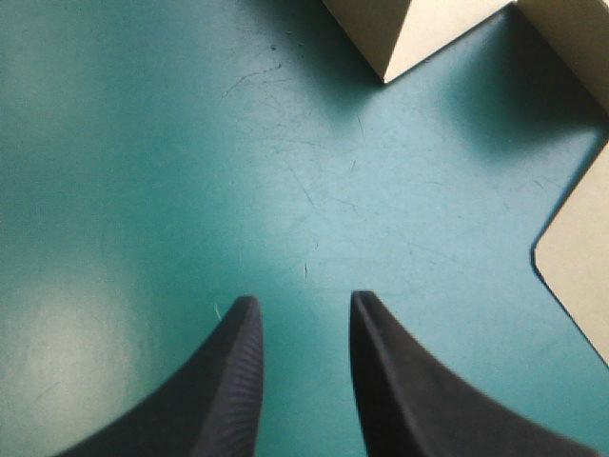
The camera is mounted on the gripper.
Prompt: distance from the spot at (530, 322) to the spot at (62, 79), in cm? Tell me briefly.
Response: Approximately 31 cm.

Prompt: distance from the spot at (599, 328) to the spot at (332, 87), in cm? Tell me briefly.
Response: Approximately 21 cm.

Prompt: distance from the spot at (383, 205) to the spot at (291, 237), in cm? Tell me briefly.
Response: Approximately 6 cm.

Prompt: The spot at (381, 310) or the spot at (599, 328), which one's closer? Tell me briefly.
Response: Closer: the spot at (381, 310)

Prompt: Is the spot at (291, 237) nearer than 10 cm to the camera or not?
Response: no

